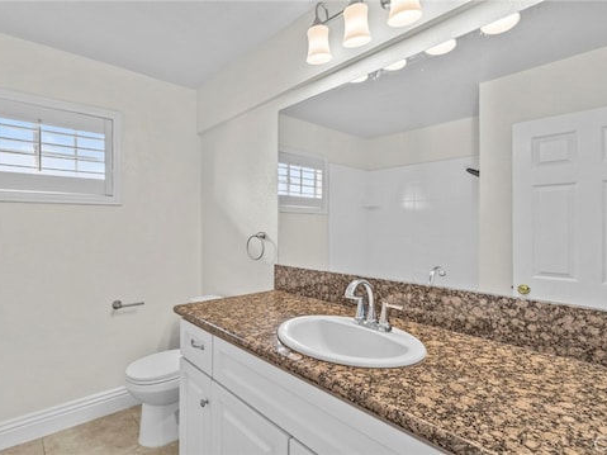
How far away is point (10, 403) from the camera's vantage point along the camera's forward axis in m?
1.74

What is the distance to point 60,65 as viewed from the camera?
191cm

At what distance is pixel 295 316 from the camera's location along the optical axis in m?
1.39

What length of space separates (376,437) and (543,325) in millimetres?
640

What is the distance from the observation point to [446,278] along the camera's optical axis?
1.29 m

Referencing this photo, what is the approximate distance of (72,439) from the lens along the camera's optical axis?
1821 mm

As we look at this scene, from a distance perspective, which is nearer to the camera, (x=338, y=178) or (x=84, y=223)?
(x=338, y=178)

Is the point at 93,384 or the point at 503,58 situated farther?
the point at 93,384

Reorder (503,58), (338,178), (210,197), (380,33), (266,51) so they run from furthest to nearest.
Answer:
(210,197)
(266,51)
(338,178)
(380,33)
(503,58)

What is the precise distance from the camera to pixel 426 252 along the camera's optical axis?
4.43 feet

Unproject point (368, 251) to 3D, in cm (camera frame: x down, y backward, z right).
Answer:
(11, -152, 27)

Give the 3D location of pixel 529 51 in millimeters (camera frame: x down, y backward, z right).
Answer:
(-529, -1102, 669)

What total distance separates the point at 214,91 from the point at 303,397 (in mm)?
2091

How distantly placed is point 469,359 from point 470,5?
111 centimetres

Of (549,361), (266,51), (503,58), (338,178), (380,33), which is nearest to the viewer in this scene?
(549,361)

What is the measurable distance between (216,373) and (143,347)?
135cm

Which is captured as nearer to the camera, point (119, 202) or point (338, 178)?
point (338, 178)

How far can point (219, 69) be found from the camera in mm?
2232

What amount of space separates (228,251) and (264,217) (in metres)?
0.46

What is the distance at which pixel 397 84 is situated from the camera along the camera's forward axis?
144 centimetres

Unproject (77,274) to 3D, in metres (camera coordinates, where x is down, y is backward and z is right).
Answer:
(0.29, -1.98, -1.41)

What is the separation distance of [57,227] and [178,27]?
1.35m

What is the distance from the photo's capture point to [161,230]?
235 cm
